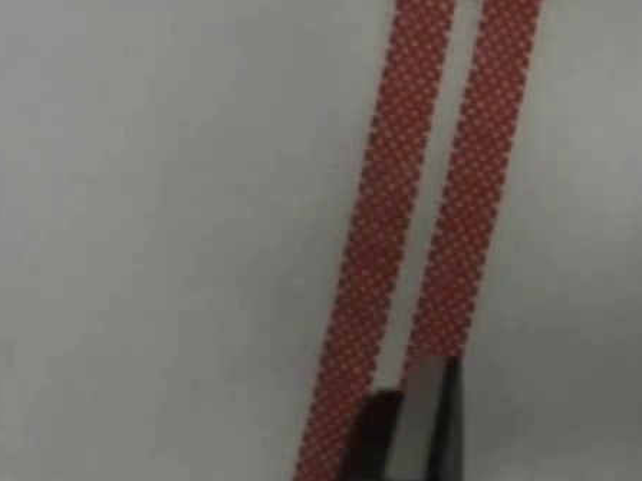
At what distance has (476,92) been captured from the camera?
0.18m

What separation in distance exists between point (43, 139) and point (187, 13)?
34 mm

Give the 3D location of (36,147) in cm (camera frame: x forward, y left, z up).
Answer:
(20.2, 4.9, 1.6)

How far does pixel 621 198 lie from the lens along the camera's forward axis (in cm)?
18.1

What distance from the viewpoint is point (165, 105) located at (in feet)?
0.65

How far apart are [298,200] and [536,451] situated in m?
0.06

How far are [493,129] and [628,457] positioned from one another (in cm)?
6.5

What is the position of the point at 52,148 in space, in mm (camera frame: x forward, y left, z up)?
(202, 46, 16)

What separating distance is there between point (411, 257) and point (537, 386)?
33 millimetres

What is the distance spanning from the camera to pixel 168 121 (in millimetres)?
197

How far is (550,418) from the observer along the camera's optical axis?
18.8 centimetres

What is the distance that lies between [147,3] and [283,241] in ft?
0.15

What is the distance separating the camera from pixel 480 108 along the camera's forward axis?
18.5 centimetres

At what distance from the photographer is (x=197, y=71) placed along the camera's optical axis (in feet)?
0.64

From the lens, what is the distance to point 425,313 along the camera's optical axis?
0.626 feet

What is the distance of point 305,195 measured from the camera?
0.19 metres

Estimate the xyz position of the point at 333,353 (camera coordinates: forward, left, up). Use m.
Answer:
(0.195, -0.003, -0.021)
